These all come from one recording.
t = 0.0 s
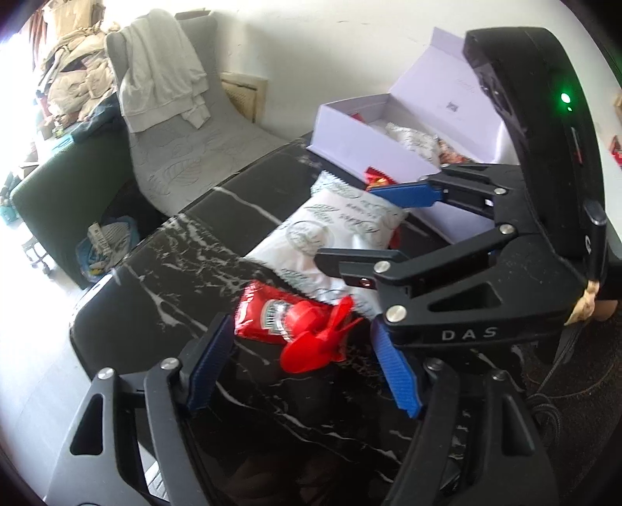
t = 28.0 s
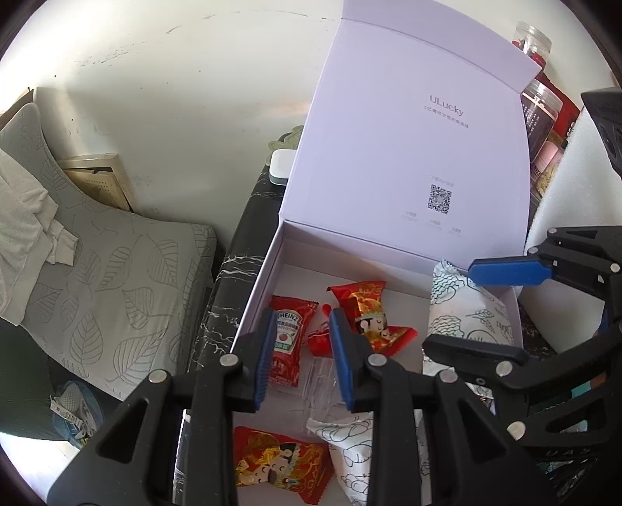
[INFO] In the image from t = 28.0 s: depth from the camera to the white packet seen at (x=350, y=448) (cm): 9.6
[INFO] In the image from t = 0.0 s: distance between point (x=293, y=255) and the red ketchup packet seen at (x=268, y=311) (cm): 3.7
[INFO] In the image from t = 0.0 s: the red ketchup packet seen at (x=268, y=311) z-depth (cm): 13.9
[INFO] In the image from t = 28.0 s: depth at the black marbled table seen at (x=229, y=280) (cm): 20.2
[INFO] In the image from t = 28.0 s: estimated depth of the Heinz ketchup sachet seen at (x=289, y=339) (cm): 15.7
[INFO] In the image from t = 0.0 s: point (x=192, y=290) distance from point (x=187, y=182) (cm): 55.4
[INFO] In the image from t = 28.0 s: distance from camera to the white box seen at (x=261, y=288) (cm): 15.0
